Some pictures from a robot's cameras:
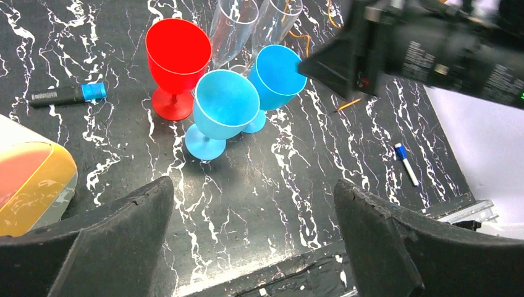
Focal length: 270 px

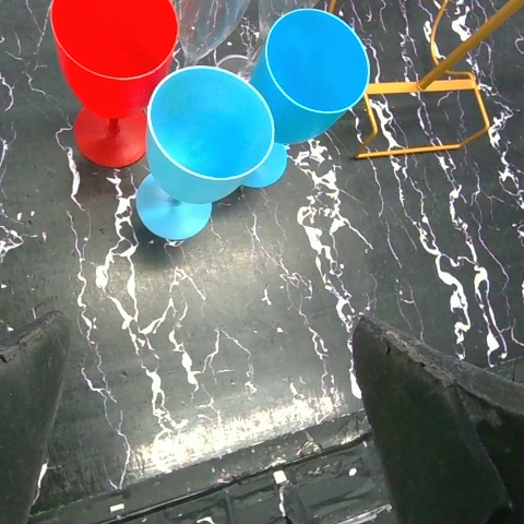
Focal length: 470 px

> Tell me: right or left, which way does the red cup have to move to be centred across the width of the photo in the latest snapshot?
Right.
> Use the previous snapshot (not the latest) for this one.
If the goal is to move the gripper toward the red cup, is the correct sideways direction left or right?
Left.
